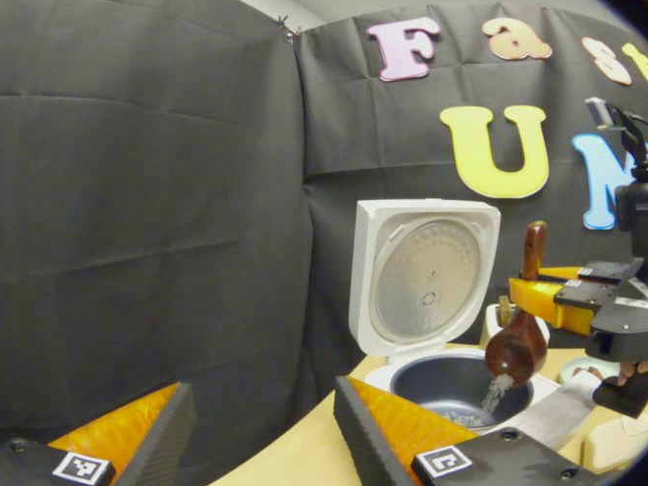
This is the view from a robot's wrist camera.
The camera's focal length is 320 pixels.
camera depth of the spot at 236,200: 85.3 cm
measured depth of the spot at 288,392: 100.9 cm
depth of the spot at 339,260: 105.5 cm
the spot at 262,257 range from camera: 92.3 cm
